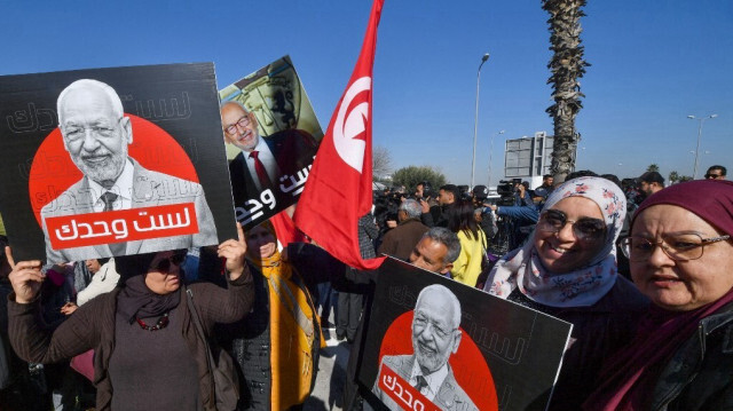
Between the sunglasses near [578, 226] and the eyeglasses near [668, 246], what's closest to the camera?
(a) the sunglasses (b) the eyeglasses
(b) the eyeglasses
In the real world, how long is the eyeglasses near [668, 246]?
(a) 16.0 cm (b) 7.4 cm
(a) 16.0 cm
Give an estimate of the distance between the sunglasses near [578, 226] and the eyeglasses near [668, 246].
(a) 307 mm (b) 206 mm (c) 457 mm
(b) 206 mm
